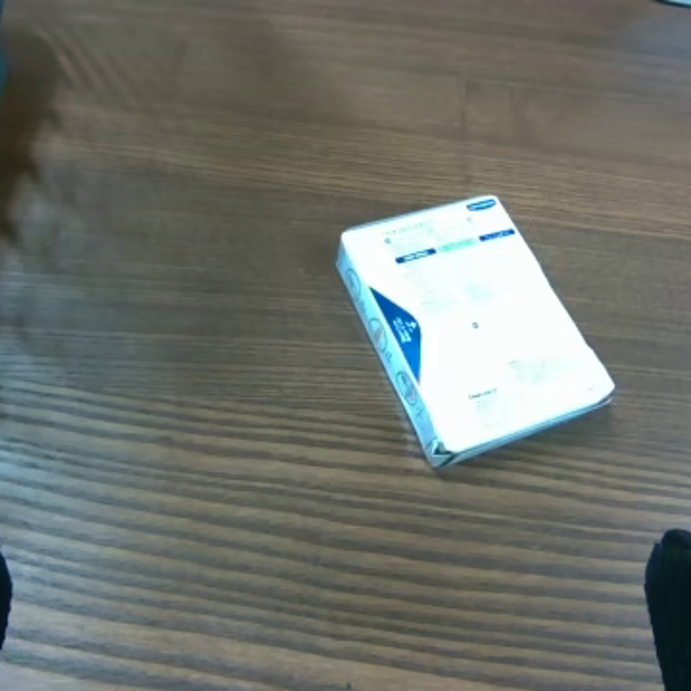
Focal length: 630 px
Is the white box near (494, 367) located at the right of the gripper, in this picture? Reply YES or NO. YES
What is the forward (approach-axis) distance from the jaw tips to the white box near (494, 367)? 15.0 cm
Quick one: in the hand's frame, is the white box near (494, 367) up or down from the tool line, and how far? 4.5 cm down
